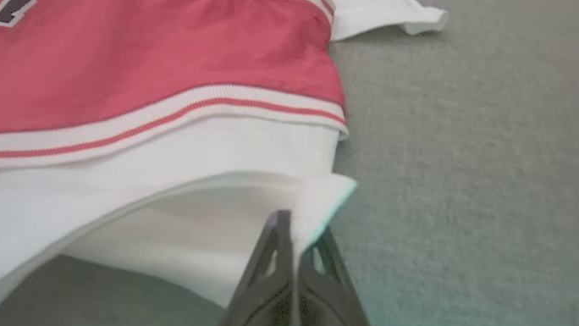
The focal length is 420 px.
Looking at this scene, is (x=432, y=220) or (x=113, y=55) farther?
(x=113, y=55)

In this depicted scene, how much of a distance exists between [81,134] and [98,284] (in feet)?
0.176

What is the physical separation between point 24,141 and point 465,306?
0.148 metres

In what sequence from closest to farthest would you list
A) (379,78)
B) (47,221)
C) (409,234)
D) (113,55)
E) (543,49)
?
1. (47,221)
2. (409,234)
3. (113,55)
4. (379,78)
5. (543,49)

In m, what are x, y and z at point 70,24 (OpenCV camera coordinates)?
(-0.090, -0.057, 0.174)

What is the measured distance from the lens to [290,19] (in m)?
0.185

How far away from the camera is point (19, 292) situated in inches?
4.51

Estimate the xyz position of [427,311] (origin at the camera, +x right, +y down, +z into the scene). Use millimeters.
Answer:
(40, 43, 117)

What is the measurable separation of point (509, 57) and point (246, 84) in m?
0.138

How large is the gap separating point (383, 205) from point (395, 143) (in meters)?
0.031

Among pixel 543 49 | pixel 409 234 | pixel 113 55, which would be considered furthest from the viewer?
pixel 543 49

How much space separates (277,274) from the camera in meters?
0.080

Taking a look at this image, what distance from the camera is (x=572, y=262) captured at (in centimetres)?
13.0

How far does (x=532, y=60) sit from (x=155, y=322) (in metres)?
0.210

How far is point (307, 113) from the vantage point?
0.152 meters

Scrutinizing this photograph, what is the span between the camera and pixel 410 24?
211 mm

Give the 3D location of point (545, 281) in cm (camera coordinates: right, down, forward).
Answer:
(7.9, 3.7, 12.5)

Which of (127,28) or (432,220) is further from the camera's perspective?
(127,28)

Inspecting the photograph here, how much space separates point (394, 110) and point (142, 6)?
0.116m

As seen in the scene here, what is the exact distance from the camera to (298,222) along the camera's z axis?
0.096 metres

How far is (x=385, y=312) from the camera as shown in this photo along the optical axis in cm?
11.6

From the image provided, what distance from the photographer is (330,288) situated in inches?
2.97
